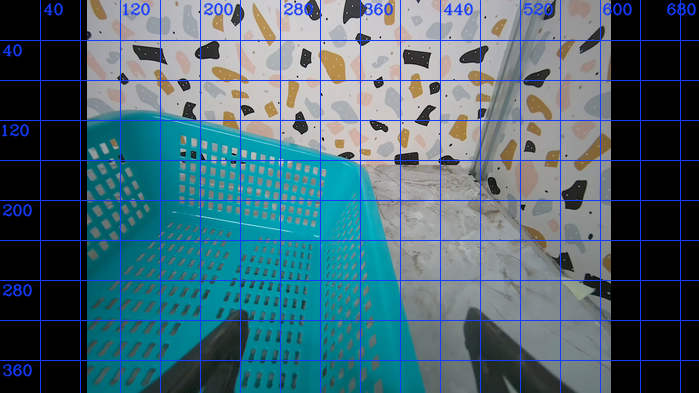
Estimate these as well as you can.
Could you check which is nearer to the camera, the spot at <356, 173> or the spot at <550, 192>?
The nearer one is the spot at <356, 173>.
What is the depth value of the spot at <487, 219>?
Roughly 33.6 cm.
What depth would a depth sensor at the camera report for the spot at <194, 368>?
6.6 cm.
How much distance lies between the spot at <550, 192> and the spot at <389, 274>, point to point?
Somewhere around 36.3 cm.
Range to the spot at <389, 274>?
Close to 13.3 cm.
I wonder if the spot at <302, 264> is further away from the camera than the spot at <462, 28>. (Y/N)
N
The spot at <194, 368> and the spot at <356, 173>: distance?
~20.2 cm
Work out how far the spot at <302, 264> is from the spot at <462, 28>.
Close to 45.7 cm.
